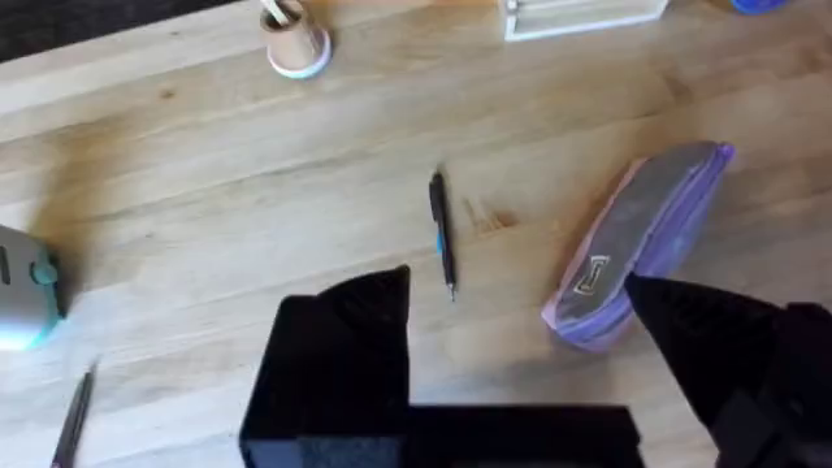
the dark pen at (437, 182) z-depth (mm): 507
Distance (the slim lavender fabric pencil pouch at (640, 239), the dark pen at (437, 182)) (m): 0.207
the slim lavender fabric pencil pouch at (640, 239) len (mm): 216
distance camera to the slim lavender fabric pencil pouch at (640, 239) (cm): 39.3
